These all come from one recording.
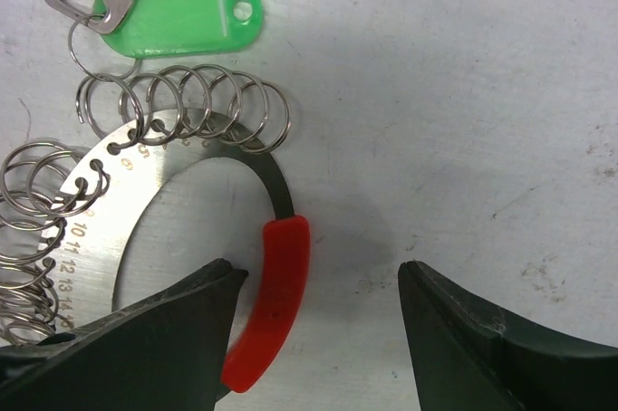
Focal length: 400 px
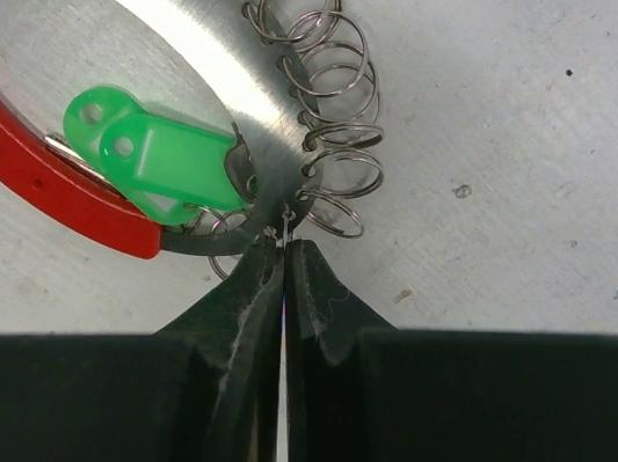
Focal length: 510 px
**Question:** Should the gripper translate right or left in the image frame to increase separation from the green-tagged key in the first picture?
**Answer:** right

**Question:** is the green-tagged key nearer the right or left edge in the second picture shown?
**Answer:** left

